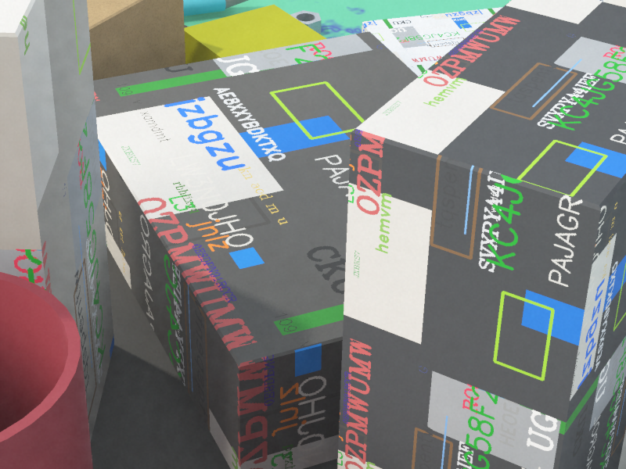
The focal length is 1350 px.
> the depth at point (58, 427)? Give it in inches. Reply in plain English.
From the viewpoint of this photo, point (58, 427) is 12.7 inches away.
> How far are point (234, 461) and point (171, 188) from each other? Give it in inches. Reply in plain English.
The distance separating point (234, 461) and point (171, 188) is roughly 4.4 inches.
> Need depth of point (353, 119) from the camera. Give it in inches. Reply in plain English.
Point (353, 119) lies at roughly 21.9 inches from the camera.
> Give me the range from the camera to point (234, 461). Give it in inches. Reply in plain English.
Relative to the camera, point (234, 461) sits at a depth of 17.9 inches.
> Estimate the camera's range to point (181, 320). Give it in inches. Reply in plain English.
The image puts point (181, 320) at a depth of 18.9 inches.
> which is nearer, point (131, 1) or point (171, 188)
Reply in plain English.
From the camera's viewpoint, the closer of point (131, 1) and point (171, 188) is point (171, 188).
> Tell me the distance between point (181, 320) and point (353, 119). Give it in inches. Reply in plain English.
Measured point to point, point (181, 320) and point (353, 119) are 5.0 inches apart.
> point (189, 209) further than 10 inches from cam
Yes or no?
Yes
